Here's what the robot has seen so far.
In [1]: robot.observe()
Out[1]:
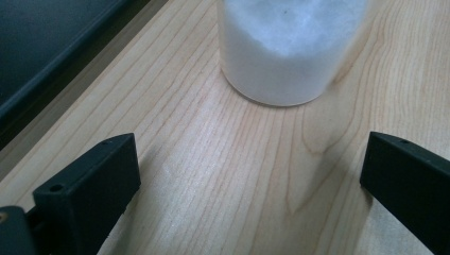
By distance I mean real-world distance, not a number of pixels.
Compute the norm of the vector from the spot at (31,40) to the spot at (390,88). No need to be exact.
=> 22 centimeters
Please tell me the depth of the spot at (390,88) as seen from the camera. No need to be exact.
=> 14 centimeters
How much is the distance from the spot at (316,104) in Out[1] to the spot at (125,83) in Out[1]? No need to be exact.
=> 11 centimeters
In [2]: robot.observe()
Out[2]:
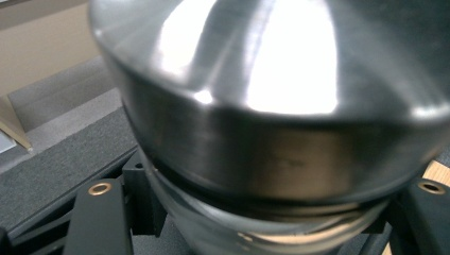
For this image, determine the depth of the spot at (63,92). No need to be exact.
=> 170 centimeters
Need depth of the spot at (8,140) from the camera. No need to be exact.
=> 138 centimeters
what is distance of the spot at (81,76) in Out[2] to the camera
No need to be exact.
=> 181 centimeters
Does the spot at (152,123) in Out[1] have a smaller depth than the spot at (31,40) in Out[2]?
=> Yep
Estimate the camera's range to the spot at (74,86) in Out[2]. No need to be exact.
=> 174 centimeters
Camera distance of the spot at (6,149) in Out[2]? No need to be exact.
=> 138 centimeters
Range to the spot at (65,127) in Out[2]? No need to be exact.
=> 147 centimeters
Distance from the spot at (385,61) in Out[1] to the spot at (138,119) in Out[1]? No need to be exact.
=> 16 centimeters
